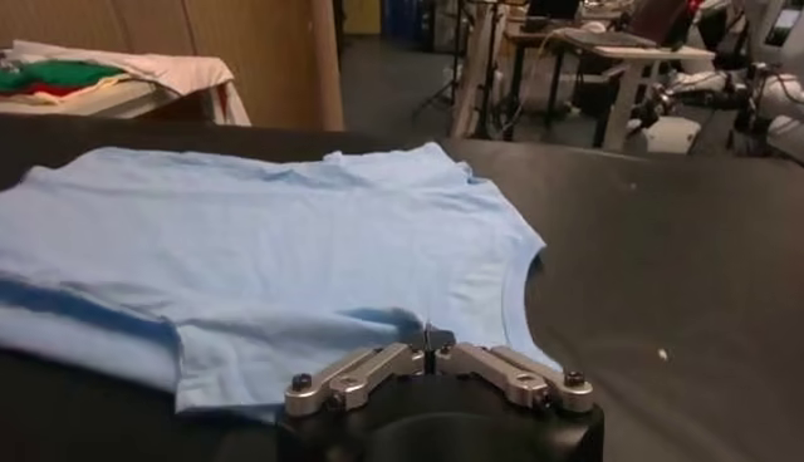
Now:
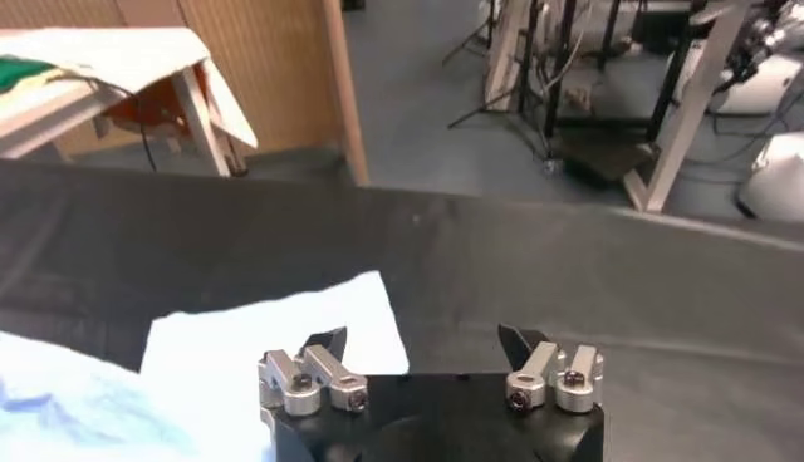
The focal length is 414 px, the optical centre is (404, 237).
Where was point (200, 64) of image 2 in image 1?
[224, 85]
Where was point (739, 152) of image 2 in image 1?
hidden
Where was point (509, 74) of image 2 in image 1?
[470, 122]
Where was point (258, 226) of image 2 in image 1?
[316, 147]
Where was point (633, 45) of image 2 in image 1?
[573, 109]
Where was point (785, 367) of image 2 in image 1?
[613, 192]
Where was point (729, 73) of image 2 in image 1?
[637, 121]
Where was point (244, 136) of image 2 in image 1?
hidden
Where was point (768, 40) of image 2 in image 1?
[663, 97]
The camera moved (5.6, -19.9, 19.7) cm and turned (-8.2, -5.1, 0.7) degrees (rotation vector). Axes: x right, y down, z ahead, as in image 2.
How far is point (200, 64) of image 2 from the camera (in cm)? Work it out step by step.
Match in image 1: (224, 85)
Lens distortion: small
Without the rotation = (224, 85) rotated by (8.2, 5.1, -0.7) degrees = (254, 23)
Parallax in x = 254 - 200 = 54 px
Pixels from centre = 254 - 404 = -150 px
Depth = (focal length × move right - pixels from centre × move ahead) / parallax = (414 × 5.6 - (-150) × 19.7) / 54 = (2318.4 - (-2955)) / 54 = 5273.4 / 54 = 97.7 cm
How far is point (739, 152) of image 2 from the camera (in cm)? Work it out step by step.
Match in image 1: hidden, so can't triangulate
Estimated depth ≈ 188.7 cm
